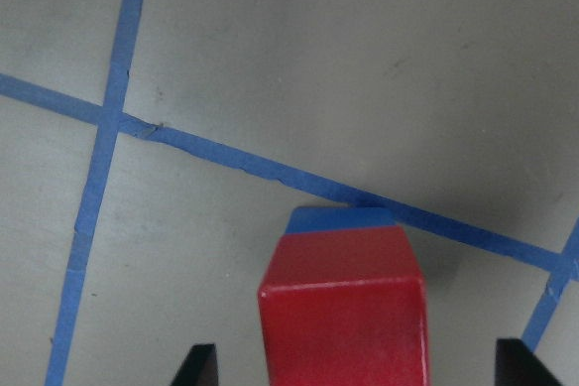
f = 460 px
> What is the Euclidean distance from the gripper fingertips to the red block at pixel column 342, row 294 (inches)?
1.4 in
